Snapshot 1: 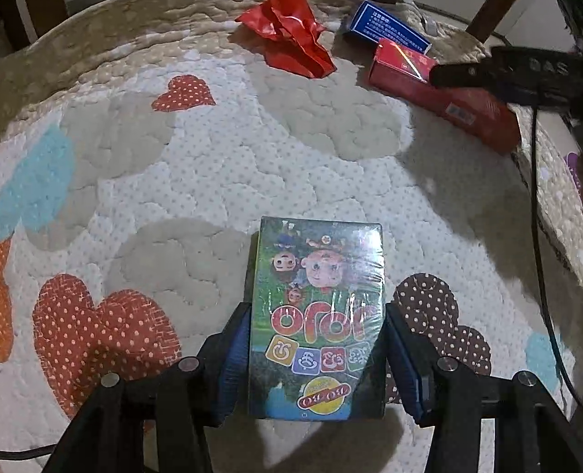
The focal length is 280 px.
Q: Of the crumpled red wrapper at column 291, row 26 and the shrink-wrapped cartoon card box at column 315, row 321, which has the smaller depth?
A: The shrink-wrapped cartoon card box, by the look of it.
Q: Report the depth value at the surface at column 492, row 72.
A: 4.6 in, roughly.
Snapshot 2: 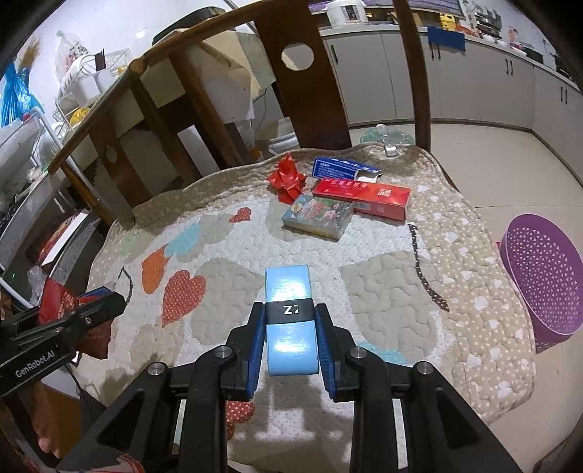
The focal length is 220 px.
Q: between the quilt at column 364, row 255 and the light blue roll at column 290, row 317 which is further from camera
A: The quilt is deeper.
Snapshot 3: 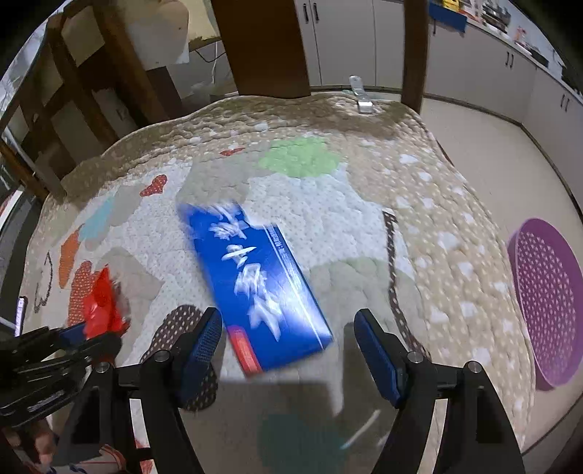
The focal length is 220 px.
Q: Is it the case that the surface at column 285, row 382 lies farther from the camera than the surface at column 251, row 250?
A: no
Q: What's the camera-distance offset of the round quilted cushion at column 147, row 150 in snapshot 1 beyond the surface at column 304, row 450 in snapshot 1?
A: Just about 1.6 in.
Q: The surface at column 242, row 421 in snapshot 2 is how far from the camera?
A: Estimated at 6.4 in.
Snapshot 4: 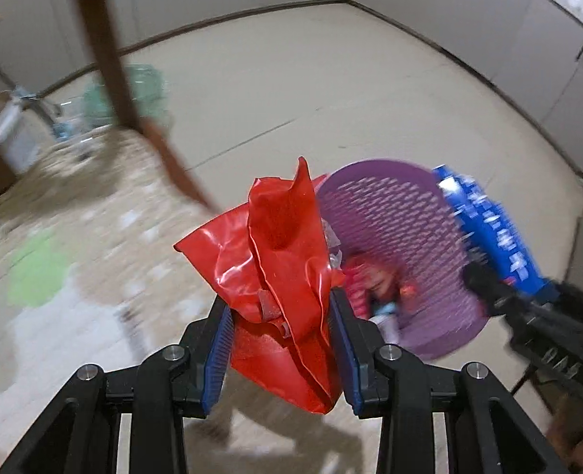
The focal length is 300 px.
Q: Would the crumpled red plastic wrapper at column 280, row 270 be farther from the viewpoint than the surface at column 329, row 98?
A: no
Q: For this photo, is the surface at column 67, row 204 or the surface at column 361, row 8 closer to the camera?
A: The surface at column 67, row 204 is the nearer one.
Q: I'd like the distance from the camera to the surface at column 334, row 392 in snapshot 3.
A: Estimated at 4.3 in.
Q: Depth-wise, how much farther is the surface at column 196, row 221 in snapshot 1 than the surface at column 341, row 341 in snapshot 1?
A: Looks like 1.2 in.
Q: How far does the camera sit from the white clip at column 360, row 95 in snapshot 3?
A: It's roughly 10.4 in from the lens.
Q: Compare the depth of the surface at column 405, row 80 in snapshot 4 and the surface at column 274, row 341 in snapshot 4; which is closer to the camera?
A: That's the surface at column 274, row 341 in snapshot 4.
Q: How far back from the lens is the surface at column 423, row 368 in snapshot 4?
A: 2.8 in.
